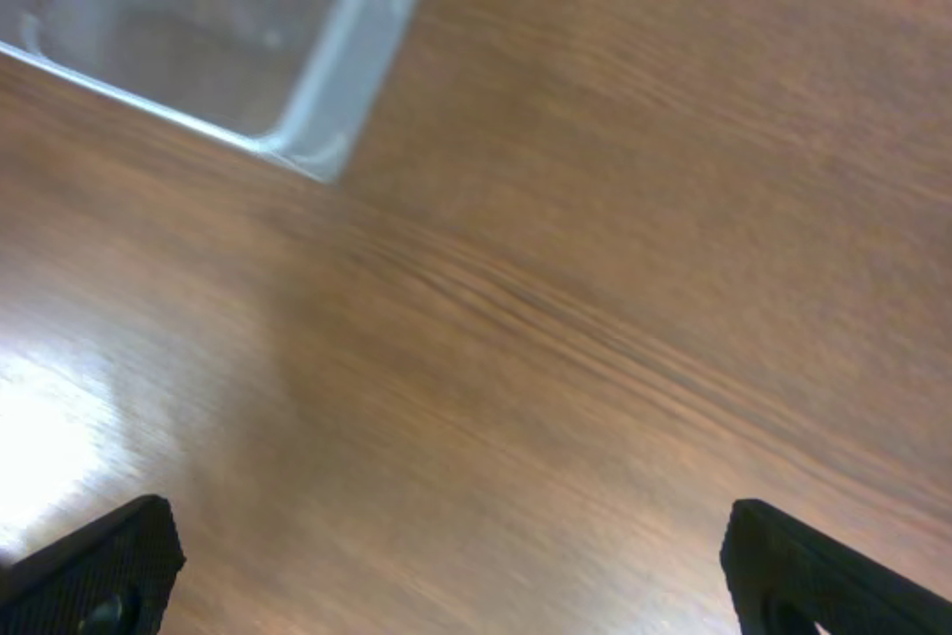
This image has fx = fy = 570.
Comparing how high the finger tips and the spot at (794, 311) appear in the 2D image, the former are lower.
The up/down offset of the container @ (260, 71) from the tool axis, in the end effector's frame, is 0.06 metres up.
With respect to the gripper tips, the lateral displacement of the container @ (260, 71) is 0.13 metres to the left.
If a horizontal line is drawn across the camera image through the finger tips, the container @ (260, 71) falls above it.
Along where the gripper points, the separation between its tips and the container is 0.37 metres.
